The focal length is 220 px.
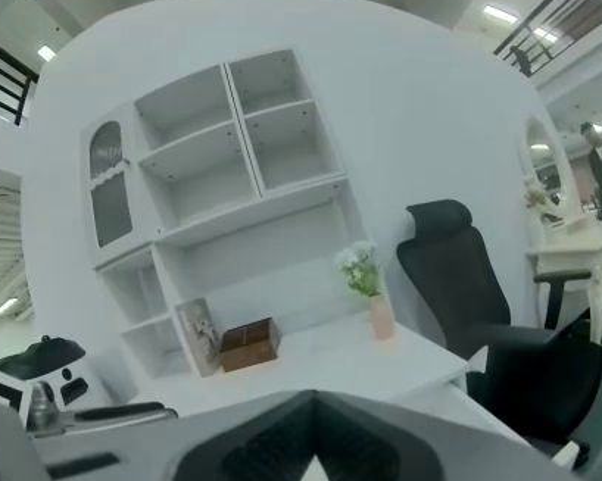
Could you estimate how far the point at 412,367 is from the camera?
1.189 ft

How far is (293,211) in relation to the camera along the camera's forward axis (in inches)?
36.08

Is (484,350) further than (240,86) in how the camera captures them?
No

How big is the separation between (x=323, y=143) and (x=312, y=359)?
0.747 meters

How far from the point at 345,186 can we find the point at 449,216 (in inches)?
19.90

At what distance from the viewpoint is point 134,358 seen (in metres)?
0.670

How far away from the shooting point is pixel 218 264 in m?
0.907

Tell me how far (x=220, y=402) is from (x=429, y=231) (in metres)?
0.932

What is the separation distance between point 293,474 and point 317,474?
38.9 cm

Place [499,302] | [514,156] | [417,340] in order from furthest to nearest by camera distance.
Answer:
1. [514,156]
2. [499,302]
3. [417,340]

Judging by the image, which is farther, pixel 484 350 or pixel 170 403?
pixel 484 350

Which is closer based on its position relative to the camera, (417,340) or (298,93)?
(417,340)

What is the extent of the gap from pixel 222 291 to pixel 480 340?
2.984ft

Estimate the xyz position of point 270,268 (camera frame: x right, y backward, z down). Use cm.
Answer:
(-12.8, -90.6, 11.3)

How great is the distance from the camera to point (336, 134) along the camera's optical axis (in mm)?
961

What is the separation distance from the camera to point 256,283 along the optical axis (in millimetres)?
898

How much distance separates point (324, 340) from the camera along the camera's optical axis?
0.680m

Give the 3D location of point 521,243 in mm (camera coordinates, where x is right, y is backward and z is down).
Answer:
(1244, -929, -44)

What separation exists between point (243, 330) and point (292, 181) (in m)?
0.626

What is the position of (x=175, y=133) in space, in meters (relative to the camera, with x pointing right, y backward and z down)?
(-0.591, -0.982, -0.523)

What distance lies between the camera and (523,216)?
0.949 metres

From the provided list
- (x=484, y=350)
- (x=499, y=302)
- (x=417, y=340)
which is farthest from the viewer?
(x=499, y=302)

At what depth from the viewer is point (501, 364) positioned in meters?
0.396
